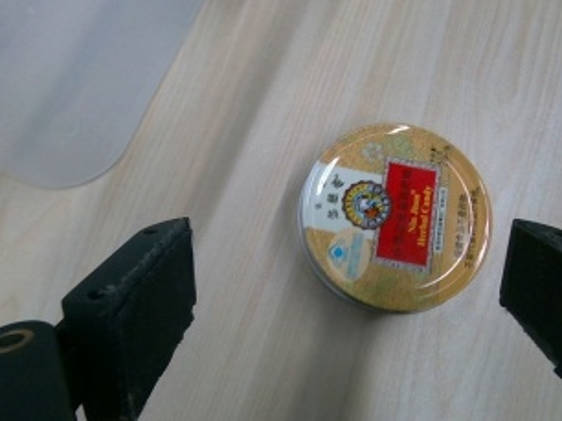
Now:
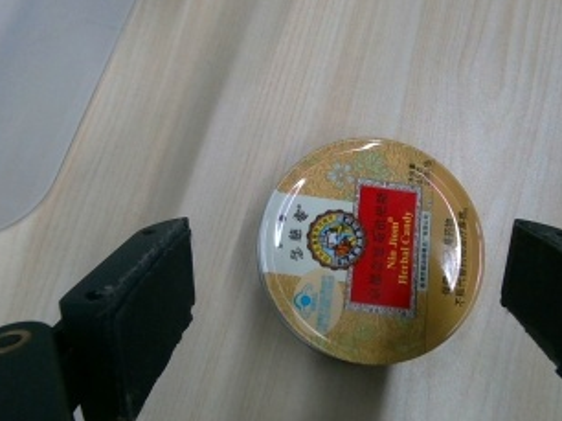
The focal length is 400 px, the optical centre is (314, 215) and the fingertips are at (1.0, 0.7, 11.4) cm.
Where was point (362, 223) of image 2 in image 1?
[389, 193]
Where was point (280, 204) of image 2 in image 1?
[320, 173]
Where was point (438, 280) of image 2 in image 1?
[451, 244]
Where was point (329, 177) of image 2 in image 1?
[363, 153]
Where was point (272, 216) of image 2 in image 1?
[313, 181]
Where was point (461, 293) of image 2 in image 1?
[471, 257]
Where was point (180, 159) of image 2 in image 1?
[233, 135]
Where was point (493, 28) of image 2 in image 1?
[509, 43]
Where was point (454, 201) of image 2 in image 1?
[468, 181]
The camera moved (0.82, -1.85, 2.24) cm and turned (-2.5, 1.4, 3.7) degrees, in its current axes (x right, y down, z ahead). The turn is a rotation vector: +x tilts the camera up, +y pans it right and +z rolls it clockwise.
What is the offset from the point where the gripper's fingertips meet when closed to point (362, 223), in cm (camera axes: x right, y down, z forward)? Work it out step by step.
Match in image 1: (389, 193)
Lens distortion: small
Without the rotation = (389, 193) rotated by (2.5, -1.4, -3.7) degrees = (377, 171)
Parallax in y = 171 - 223 = -52 px
Pixels from centre = 171 - 215 = -44 px
Depth = (focal length * move down - pixels from centre * move ahead) / parallax = (400 * (-1.85) - (-44) * 2.24) / (-52) = (-740 - (-98.56)) / (-52) = -641.44 / (-52) = 12.3 cm
Right of the camera = (x - centre x) * depth / focal length = (362 - 314) * 12.3 / 400 = 1.5 cm
Down from the camera = (y - centre y) * depth / focal length = (223 - 215) * 12.3 / 400 = 0.2 cm
From the fingertips = (right, down, depth) - fingertips = (1.5, 0.2, 12.3) - (1.0, 0.7, 11.4) = (0.5, -0.5, 0.9) cm
Between the fingers? maybe
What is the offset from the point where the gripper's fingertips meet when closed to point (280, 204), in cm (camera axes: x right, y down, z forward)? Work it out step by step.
Match in image 1: (320, 173)
Lens distortion: small
Without the rotation = (320, 173) rotated by (2.5, -1.4, -3.7) degrees = (307, 155)
Parallax in y = 155 - 204 = -49 px
Pixels from centre = 155 - 215 = -60 px
Depth = (focal length * move down - pixels from centre * move ahead) / parallax = (400 * (-1.85) - (-60) * 2.24) / (-49) = (-740 - (-134.4)) / (-49) = -605.6 / (-49) = 12.4 cm
Right of the camera = (x - centre x) * depth / focal length = (280 - 314) * 12.4 / 400 = -1.1 cm
Down from the camera = (y - centre y) * depth / focal length = (204 - 215) * 12.4 / 400 = -0.3 cm
From the fingertips = (right, down, depth) - fingertips = (-1.1, -0.3, 12.4) - (1.0, 0.7, 11.4) = (-2.1, -1.0, 1.0) cm
Between the fingers? maybe
